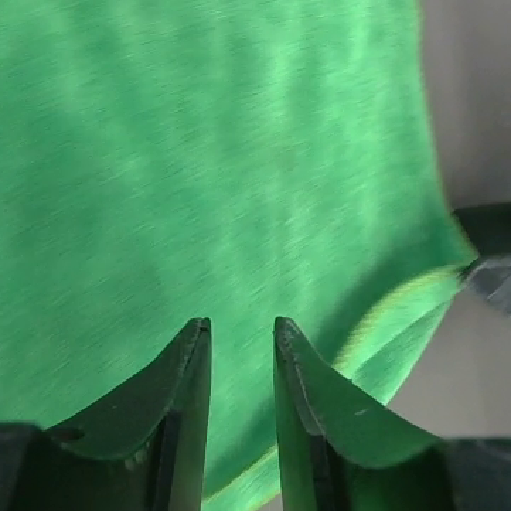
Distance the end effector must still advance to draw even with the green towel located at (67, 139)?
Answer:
Still 46 mm.
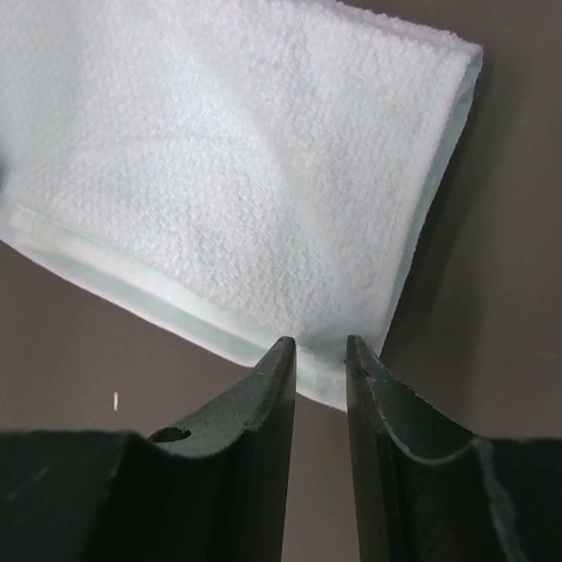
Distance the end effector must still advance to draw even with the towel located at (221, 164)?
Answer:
Still 67 mm.
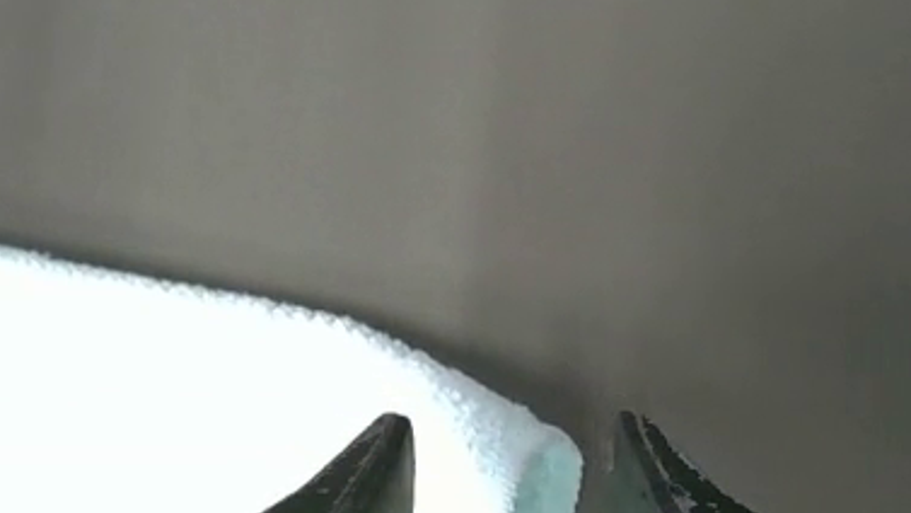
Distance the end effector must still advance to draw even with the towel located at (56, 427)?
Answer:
Still 56 mm.
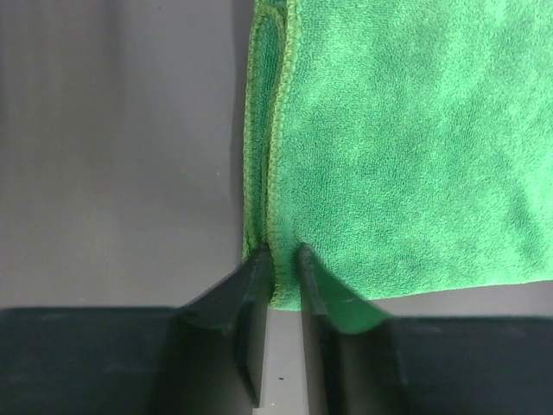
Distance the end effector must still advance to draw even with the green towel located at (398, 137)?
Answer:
Still 41 mm.
